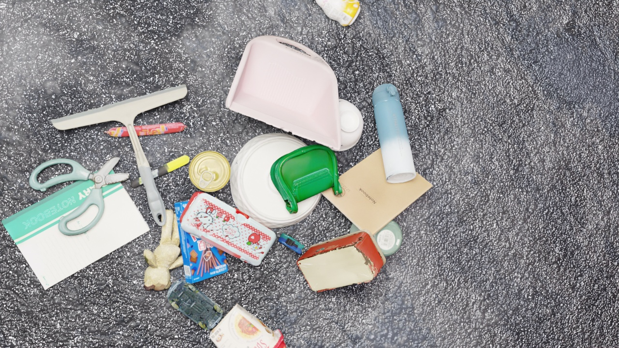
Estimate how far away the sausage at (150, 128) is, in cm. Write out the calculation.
Edges: (104, 133), (186, 127)
Actual span ≈ 16.1 cm
Apparent span = √((186 - 104)² + (133 - 127)²) = 82 px
Focal length ≈ 440 px
Distance = focal length × actual span / apparent span = 440 × 16.1 / 82 = 86.4 cm
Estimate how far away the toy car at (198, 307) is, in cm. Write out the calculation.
Edges: (170, 286), (218, 322)
Actual span ≈ 11.8 cm
Apparent span = √((218 - 170)² + (322 - 286)²) = 60 px
Distance = focal length × actual span / apparent span = 440 × 11.8 / 60 = 86.5 cm
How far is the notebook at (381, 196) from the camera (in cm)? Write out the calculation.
Edges: (356, 226), (418, 174)
Actual span ≈ 17.4 cm
Apparent span = √((418 - 356)² + (226 - 174)²) = 81 px
Distance = focal length × actual span / apparent span = 440 × 17.4 / 81 = 94.5 cm
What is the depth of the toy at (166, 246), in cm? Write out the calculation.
Edges: (165, 210), (167, 288)
Actual span ≈ 15.3 cm
Apparent span = √((167 - 165)² + (288 - 210)²) = 78 px
Distance = focal length × actual span / apparent span = 440 × 15.3 / 78 = 86.3 cm
